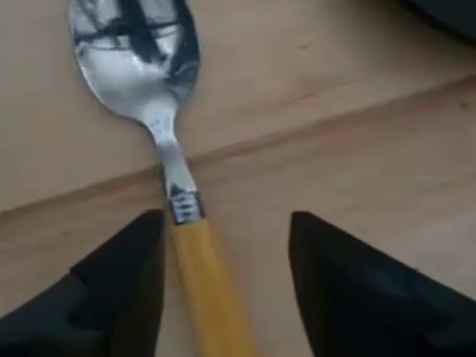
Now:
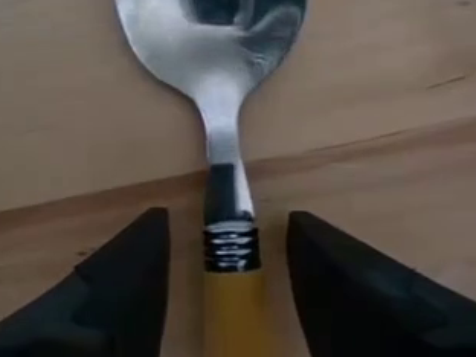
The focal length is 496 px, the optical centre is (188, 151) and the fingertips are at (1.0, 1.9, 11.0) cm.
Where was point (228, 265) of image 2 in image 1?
[184, 218]
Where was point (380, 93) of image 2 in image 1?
[258, 108]
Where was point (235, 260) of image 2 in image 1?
[188, 214]
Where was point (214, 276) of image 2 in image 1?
[178, 228]
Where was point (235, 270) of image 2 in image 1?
[190, 221]
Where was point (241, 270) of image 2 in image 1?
[194, 221]
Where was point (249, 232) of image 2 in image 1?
[195, 199]
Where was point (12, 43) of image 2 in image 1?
[15, 97]
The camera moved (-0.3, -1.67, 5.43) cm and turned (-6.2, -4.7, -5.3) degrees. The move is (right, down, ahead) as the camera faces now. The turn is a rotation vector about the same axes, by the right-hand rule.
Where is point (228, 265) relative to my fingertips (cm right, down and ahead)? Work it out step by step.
Match in image 1: (184, 218)
Lens distortion: small
Corrected for the turn = (184, 218) rotated by (6.2, 4.7, 5.3) degrees = (221, 165)
Shift in y = 165 - 265 = -100 px
Pixels from centre = 165 - 151 = 14 px
Depth = (focal length * move down - pixels from centre * move ahead) / shift = (496 * (-1.67) - 14 * 5.43) / (-100) = (-828.32 - 76.02) / (-100) = -904.34 / (-100) = 9.0 cm
Right of the camera = (x - centre x) * depth / focal length = (228 - 188) * 9.0 / 496 = 0.7 cm
Down from the camera = (y - centre y) * depth / focal length = (265 - 151) * 9.0 / 496 = 2.1 cm
From the fingertips = (right, down, depth) - fingertips = (0.7, 2.1, 9.0) - (1.0, 1.9, 11.0) = (-0.3, 0.2, -2.0) cm
Between the fingers? yes
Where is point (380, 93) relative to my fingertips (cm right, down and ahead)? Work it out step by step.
Match in image 1: (258, 108)
Lens distortion: small
Corrected for the turn = (258, 108) rotated by (6.2, 4.7, 5.3) degrees = (308, 61)
Shift in x = 308 - 380 = -72 px
Pixels from centre = 308 - 188 = 120 px
Depth = (focal length * move right - pixels from centre * move ahead) / shift = (496 * (-0.3) - 120 * 5.43) / (-72) = (-148.8 - 651.6) / (-72) = -800.4 / (-72) = 11.1 cm
Right of the camera = (x - centre x) * depth / focal length = (380 - 188) * 11.1 / 496 = 4.3 cm
Down from the camera = (y - centre y) * depth / focal length = (93 - 151) * 11.1 / 496 = -1.3 cm
From the fingertips = (right, down, depth) - fingertips = (4.3, -1.3, 11.1) - (1.0, 1.9, 11.0) = (3.3, -3.2, 0.1) cm
Between the fingers? no
